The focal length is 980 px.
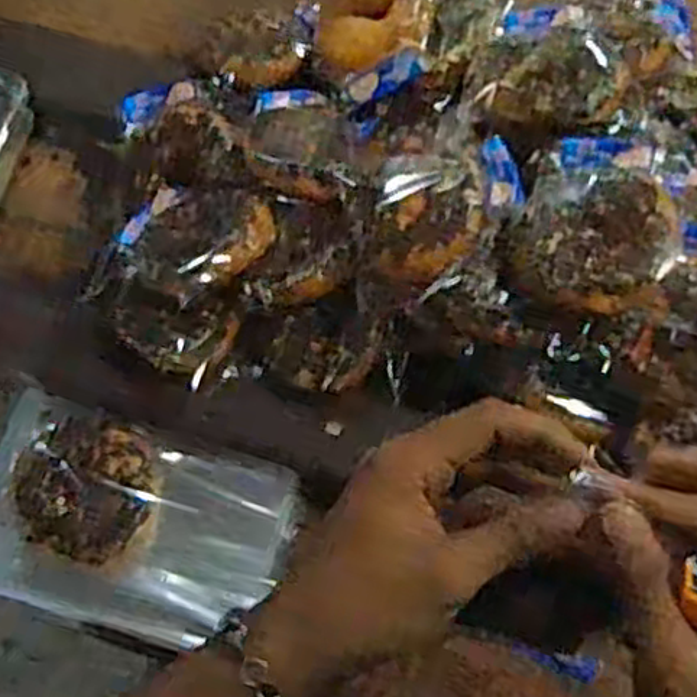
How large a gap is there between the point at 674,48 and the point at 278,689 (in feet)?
1.674

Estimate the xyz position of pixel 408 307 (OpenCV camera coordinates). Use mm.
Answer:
(34, -24, 562)

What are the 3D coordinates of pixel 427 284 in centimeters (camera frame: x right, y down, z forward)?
(4.4, -3.6, 55.1)

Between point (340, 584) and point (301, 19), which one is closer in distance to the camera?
point (340, 584)

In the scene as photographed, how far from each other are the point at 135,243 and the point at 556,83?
0.904 ft

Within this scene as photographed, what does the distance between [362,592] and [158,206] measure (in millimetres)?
351

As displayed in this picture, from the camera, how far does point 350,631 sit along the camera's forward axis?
34.6cm

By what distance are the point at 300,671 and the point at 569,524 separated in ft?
0.356

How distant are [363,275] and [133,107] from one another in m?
0.211

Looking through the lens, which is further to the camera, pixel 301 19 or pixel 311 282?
pixel 301 19

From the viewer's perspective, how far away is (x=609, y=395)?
0.566 m

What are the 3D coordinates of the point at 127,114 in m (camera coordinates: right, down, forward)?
(-0.147, -0.155, 0.645)

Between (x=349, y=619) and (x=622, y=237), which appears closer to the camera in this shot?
(x=349, y=619)

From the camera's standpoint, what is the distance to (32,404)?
24.51 inches

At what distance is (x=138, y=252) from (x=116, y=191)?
0.258 ft

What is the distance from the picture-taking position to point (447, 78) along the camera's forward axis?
62.8 centimetres

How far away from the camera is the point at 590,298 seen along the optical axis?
0.535m

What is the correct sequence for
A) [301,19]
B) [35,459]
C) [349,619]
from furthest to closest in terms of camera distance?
1. [301,19]
2. [35,459]
3. [349,619]

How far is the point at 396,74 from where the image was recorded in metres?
0.622

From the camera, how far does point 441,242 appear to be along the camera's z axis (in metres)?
0.540

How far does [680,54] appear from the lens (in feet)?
2.160

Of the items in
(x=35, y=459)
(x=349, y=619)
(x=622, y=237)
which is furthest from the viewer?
(x=35, y=459)

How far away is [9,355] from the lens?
66.1cm
